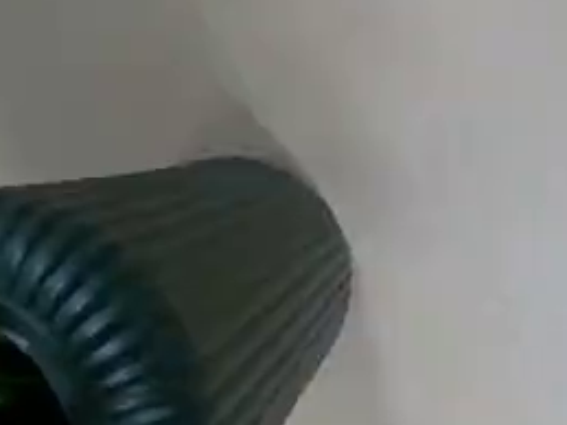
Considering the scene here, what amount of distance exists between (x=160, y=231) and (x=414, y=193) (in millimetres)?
143

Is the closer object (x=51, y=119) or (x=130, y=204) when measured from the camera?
(x=130, y=204)

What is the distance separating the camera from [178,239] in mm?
200

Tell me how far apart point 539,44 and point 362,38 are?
6.3 cm

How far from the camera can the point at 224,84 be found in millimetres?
322

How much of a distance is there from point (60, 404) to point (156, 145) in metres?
0.170

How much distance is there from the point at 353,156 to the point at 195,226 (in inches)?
4.58

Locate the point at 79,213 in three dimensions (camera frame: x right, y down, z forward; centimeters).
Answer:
(-4.3, 0.0, 18.0)

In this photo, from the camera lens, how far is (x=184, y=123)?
0.326 m

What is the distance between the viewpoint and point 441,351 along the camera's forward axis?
32.3cm

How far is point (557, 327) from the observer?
315 mm

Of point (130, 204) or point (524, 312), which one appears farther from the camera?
point (524, 312)

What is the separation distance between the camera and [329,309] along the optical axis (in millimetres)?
288

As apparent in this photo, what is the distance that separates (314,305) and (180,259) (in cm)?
8.1

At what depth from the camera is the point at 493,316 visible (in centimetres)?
31.8

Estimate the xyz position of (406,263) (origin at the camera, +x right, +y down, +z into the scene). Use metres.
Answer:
(0.046, 0.019, 0.321)

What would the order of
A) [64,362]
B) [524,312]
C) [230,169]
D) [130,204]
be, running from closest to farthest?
[64,362]
[130,204]
[230,169]
[524,312]

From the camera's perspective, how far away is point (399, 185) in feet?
1.041

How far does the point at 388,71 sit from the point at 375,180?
4.1cm

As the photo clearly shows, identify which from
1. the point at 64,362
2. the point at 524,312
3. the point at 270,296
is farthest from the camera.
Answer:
the point at 524,312

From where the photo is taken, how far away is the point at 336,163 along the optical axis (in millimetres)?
320

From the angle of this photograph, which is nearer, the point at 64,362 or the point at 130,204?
the point at 64,362

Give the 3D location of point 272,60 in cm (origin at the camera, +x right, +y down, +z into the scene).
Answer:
(-0.4, -5.8, 31.8)
